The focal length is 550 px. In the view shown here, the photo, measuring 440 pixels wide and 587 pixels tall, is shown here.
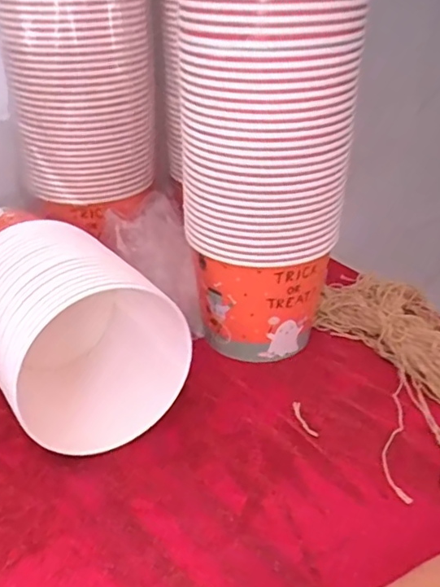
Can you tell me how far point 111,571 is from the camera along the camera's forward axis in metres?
0.399

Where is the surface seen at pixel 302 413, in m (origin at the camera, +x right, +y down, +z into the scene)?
(0.083, 0.120, 0.550)

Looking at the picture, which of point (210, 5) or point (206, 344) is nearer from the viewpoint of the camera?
point (210, 5)

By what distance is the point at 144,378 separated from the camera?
532 millimetres

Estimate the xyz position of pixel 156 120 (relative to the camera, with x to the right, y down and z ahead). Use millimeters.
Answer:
(-83, -226, 733)

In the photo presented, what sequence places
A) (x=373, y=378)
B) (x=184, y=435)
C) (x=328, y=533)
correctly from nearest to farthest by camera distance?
(x=328, y=533)
(x=184, y=435)
(x=373, y=378)

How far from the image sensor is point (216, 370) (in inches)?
23.80

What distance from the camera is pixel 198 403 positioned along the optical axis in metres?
0.556

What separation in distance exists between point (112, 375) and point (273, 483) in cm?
18.3

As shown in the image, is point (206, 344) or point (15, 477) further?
point (206, 344)

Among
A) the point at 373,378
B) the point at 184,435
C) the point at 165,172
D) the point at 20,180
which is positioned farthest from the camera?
the point at 165,172

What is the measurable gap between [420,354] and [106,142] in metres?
0.427

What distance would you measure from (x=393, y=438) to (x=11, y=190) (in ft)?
1.857

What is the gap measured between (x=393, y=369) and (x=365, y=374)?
32 millimetres

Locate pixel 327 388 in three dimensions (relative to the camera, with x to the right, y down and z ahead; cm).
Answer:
(11.3, 10.0, 58.1)

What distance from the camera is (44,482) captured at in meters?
0.462

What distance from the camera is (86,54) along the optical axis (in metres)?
0.605

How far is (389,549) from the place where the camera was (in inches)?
16.62

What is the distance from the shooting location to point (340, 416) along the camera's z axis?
546 mm

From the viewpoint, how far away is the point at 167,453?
1.640 feet

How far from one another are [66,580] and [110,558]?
35 mm

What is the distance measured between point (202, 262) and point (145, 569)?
300mm

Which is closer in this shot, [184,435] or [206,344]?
[184,435]
